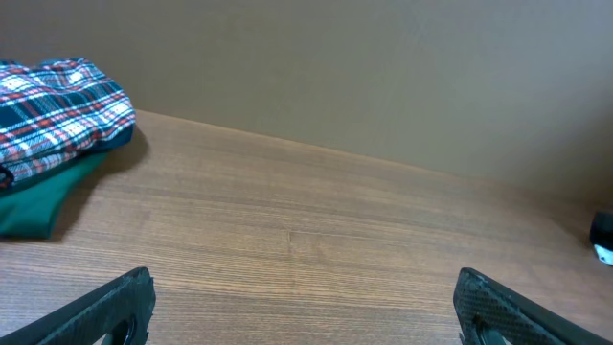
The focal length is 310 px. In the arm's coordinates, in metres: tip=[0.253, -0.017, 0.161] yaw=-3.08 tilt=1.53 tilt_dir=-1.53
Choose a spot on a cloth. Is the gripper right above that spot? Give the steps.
Cloth: pixel (67, 110)
Going straight down, the gripper lands: below the picture
Gap right in the picture ≈ -0.255 m
Gap up in the picture ≈ 0.279 m
Picture right, in the arm's axes = (cos(yaw), sin(yaw)) = (cos(-3.08), sin(-3.08)) = (-0.998, -0.062)
Picture up, in the arm's axes = (-sin(yaw), cos(yaw)) = (0.062, -0.998)
Move = gap right × picture right + gap up × picture up = -0.255 × (-0.998, -0.062) + 0.279 × (0.062, -0.998) = (0.272, -0.263) m
Goal = tip + move = (0.253, -0.017) + (0.272, -0.263) = (0.525, -0.280) m
Distance to move = √(0.272² + (-0.263)²) = 0.378 m
Lined up (within 0.02 m)? 0.378 ≥ 0.02, so no
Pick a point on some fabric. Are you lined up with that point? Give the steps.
Fabric: pixel (31, 204)
Going straight down, the gripper lands: below the picture
Gap right in the picture ≈ -0.215 m
Gap up in the picture ≈ 0.164 m
Picture right, in the arm's axes = (cos(yaw), sin(yaw)) = (cos(-3.08), sin(-3.08)) = (-0.998, -0.062)
Picture up, in the arm's axes = (-sin(yaw), cos(yaw)) = (0.062, -0.998)
Move = gap right × picture right + gap up × picture up = -0.215 × (-0.998, -0.062) + 0.164 × (0.062, -0.998) = (0.225, -0.150) m
Goal = tip + move = (0.253, -0.017) + (0.225, -0.150) = (0.478, -0.167) m
Distance to move = √(0.225² + (-0.150)²) = 0.270 m
Lined up (within 0.02 m)? 0.270 ≥ 0.02, so no
